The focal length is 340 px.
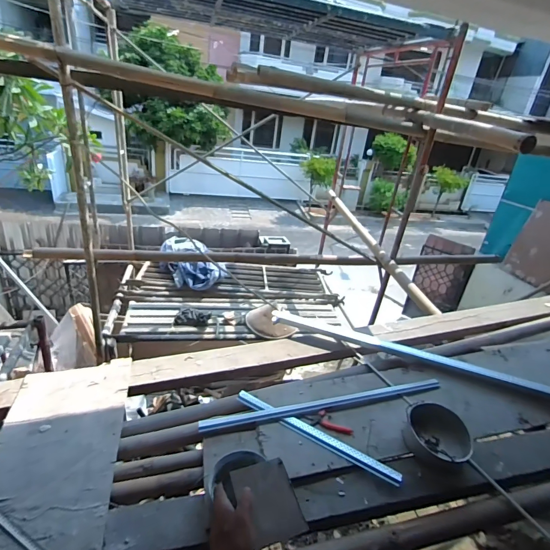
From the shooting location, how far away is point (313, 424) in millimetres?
1101

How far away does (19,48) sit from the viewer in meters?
1.38

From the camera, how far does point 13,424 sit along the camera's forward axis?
1.05 metres

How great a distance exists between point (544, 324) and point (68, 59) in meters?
2.32

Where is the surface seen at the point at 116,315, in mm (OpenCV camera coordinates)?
(-1208, 306, 2622)

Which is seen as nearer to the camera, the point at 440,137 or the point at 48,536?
the point at 48,536

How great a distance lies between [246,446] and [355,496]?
333mm

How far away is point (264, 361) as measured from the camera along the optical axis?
4.469 ft

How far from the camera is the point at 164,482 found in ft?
3.10

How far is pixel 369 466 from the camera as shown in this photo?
3.263 feet

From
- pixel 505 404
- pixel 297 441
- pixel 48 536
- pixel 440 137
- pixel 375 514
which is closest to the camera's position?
pixel 48 536

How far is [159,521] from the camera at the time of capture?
2.861ft

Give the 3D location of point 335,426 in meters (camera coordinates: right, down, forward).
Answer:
(0.195, 0.491, 1.111)

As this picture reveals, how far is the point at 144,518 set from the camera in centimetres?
87.5

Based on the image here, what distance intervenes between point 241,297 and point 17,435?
201.3cm

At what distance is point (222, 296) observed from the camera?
9.473ft

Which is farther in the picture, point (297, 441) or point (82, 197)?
point (82, 197)

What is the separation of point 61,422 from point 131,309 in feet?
5.30

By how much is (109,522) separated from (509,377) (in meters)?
1.44

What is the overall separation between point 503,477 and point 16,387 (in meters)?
1.60

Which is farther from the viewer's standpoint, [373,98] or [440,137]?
[440,137]

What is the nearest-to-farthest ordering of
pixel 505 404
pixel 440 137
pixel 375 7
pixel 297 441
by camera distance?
pixel 297 441
pixel 505 404
pixel 375 7
pixel 440 137

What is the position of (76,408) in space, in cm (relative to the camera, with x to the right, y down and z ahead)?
(-64.7, 43.5, 111.7)
